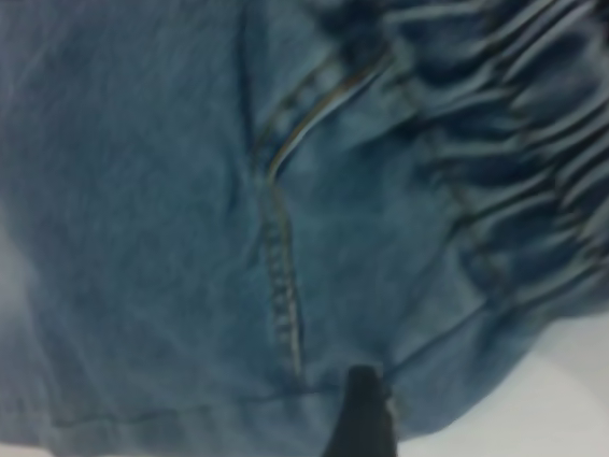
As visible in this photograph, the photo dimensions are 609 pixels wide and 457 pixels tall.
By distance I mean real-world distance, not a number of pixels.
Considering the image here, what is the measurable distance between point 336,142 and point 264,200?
0.04 meters

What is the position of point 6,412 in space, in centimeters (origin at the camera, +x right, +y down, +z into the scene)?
(-17.2, 10.7, 38.3)

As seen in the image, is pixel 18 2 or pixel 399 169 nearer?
pixel 399 169

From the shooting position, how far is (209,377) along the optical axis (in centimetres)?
25.7

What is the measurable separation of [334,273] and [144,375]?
122 millimetres

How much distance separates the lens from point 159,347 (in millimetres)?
270

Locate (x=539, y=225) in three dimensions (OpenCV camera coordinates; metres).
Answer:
(0.058, -0.001, 0.163)

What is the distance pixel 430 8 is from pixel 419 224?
0.186 ft

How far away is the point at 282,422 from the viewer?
0.790 ft

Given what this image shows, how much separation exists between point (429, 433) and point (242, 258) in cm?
8.4

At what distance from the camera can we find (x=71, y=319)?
12.12 inches

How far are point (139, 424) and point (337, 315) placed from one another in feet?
0.46

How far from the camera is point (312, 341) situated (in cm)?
21.7

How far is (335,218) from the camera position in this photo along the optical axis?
0.20 meters

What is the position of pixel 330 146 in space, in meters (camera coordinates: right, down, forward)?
(0.008, -0.024, 0.190)

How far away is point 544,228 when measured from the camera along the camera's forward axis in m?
0.16

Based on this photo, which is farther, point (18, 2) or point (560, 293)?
point (18, 2)

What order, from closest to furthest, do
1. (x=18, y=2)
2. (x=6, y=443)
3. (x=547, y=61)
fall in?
(x=547, y=61) < (x=18, y=2) < (x=6, y=443)

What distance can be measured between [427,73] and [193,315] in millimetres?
135

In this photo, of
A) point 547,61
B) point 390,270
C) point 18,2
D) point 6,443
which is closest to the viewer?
point 547,61

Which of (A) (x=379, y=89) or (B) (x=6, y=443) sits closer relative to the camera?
(A) (x=379, y=89)

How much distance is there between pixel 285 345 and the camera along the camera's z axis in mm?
225

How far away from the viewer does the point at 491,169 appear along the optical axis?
16.6 centimetres
